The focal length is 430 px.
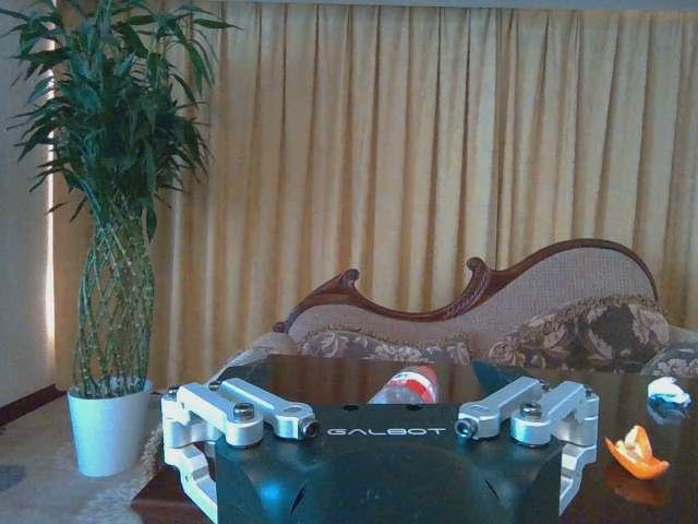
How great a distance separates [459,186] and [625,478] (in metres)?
2.116

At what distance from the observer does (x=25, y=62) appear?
2.211m

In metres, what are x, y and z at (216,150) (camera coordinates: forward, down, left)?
(2.458, -0.676, 0.768)

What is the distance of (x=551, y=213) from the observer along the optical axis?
245.0 centimetres

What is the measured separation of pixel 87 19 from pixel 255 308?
1.582 meters

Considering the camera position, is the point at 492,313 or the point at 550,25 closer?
the point at 492,313

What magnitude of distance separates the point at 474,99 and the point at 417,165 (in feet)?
1.564

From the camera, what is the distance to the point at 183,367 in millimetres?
2553

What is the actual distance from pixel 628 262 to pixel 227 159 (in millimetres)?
2110

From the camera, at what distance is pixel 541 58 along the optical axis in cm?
239.5

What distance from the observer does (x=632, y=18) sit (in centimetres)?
236.7

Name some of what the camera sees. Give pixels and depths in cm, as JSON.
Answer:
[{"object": "bottle", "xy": [406, 384], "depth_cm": 47.7}]

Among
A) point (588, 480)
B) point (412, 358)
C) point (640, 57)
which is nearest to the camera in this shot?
point (588, 480)

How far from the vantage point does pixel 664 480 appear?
41.3cm

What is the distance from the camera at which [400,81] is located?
7.900ft

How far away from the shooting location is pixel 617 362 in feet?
5.214

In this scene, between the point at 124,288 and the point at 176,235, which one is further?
the point at 176,235

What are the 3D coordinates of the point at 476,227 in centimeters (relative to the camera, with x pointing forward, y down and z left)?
(238.9, -22.5, -69.9)
